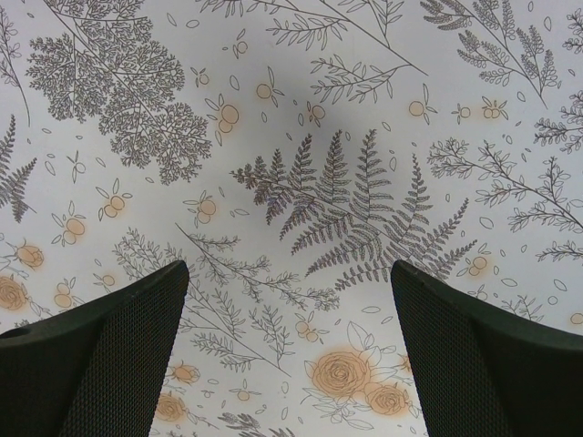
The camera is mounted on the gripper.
Which one is deeper in the image, the surface at column 45, row 387 or the surface at column 227, row 55? Answer in a sentence. Answer: That would be the surface at column 227, row 55.
Which one is deeper in the image, the surface at column 474, row 390 or the surface at column 12, row 194? Answer in a sentence. Answer: That would be the surface at column 12, row 194.
what is distance of the surface at column 99, row 70 to the camera
I need it in cm. A rough figure will do. Answer in a sentence. Answer: I'd say 21cm.
How far off is the surface at column 337, row 202 from whoever took this picture? I need it in cm. A rough figure will do. Tell me briefly. Answer: Roughly 22cm.
distance the surface at column 337, row 202 and the surface at column 99, row 70
I need it in cm. A rough figure will do. Tell me briefly. Answer: About 16cm.
How far away does the surface at column 61, row 178 sit from the point where this was shot? I need it in cm. A rough figure will do. Answer in a sentence. Answer: The surface at column 61, row 178 sits about 23cm away.
